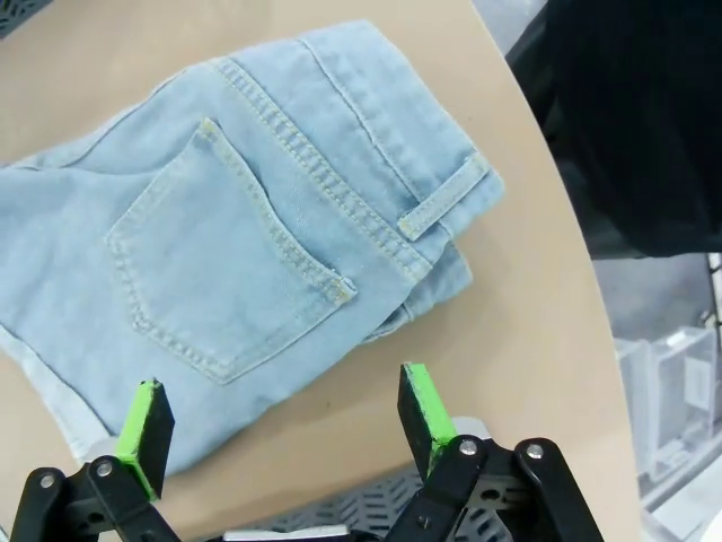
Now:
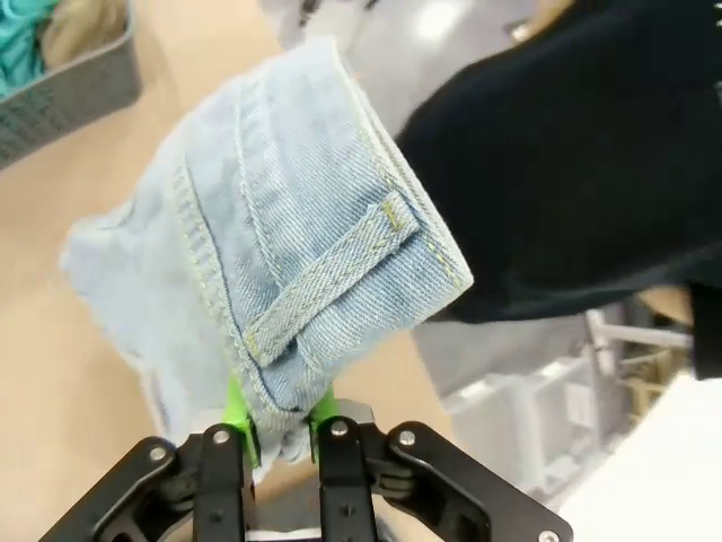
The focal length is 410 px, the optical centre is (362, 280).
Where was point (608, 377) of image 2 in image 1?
out of view
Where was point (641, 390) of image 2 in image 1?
out of view
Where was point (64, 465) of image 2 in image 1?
[47, 422]
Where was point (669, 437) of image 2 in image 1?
out of view
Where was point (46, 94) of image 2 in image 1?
out of view
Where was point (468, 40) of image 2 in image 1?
out of view
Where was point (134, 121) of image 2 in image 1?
out of view
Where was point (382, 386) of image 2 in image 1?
[539, 330]
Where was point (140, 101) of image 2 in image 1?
out of view
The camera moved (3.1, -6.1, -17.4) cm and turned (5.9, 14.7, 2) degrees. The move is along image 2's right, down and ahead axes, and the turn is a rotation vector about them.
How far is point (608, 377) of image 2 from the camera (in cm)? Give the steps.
Match in image 1: out of view, so can't triangulate
Depth ≈ 176.1 cm
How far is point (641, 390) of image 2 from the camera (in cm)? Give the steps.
Match in image 1: out of view, so can't triangulate
Depth ≈ 166.3 cm
